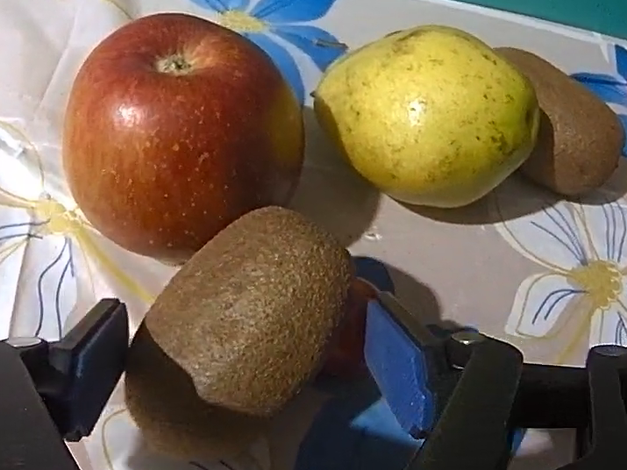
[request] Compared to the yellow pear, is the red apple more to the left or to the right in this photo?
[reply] left
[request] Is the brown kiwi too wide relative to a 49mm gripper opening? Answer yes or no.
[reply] no
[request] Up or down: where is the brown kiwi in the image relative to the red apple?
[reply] down
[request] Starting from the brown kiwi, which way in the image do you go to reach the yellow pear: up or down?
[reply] up
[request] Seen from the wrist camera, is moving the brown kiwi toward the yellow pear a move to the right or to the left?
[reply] right
